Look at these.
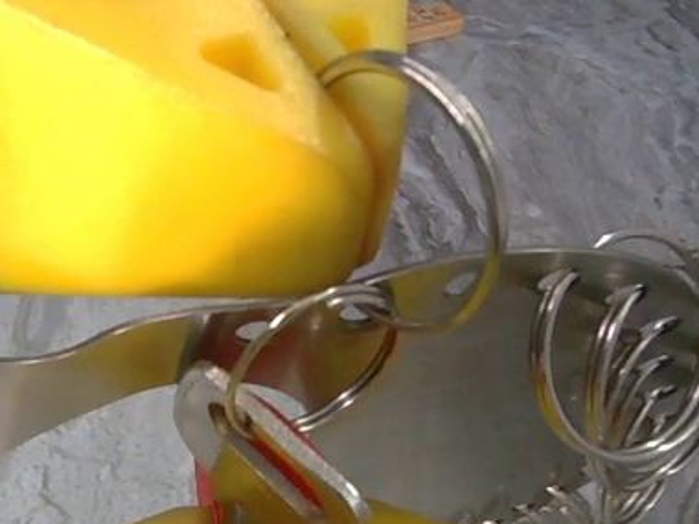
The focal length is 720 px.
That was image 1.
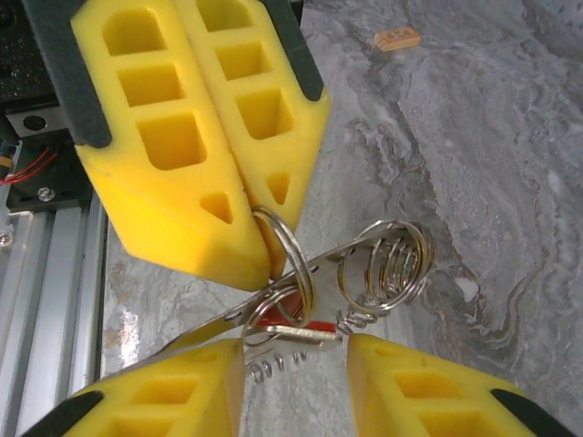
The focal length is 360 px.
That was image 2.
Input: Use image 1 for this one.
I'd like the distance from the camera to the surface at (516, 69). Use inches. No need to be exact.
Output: 22
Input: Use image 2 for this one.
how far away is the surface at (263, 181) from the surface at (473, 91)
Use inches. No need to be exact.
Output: 19
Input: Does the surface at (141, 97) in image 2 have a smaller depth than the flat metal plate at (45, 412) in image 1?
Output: Yes.
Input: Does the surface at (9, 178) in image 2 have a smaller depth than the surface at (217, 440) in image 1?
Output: No.
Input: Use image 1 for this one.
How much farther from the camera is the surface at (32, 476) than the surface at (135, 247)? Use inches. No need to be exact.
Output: 9
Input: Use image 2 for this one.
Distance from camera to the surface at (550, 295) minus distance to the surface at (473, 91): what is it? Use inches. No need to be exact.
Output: -6
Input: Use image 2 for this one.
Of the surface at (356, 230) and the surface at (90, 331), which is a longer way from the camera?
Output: surface at (356, 230)
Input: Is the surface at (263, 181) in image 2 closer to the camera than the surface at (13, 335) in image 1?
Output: Yes.
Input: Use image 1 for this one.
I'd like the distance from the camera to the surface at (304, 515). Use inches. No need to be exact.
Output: 3
